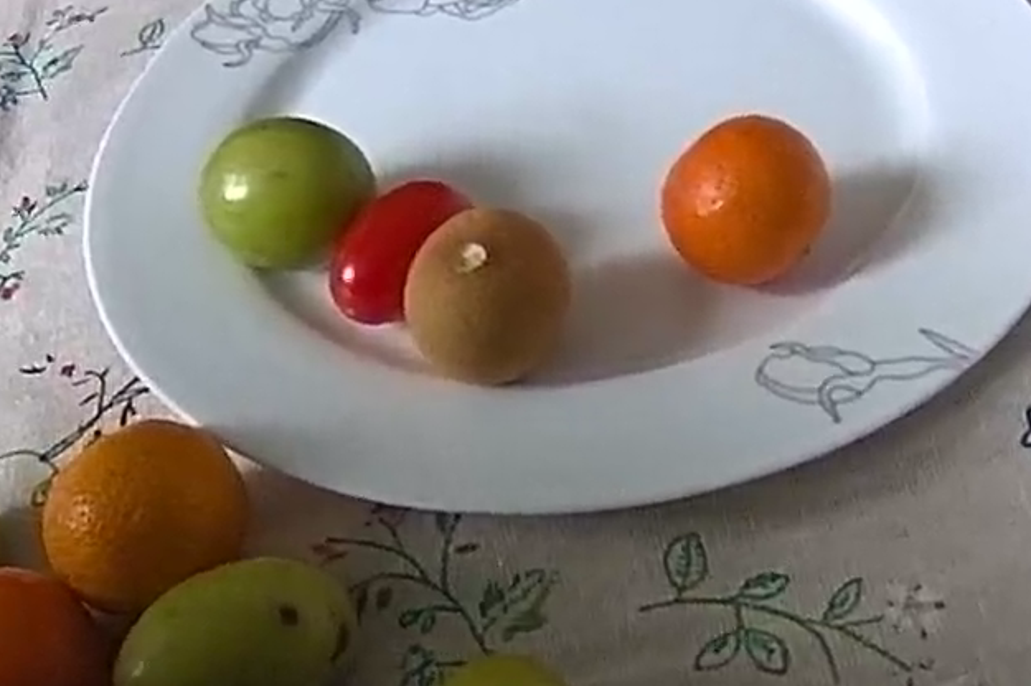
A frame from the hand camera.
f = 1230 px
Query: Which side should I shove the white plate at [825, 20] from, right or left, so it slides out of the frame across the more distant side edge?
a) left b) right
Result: b) right
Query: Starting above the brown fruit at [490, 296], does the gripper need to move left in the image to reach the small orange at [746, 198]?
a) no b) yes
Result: a) no
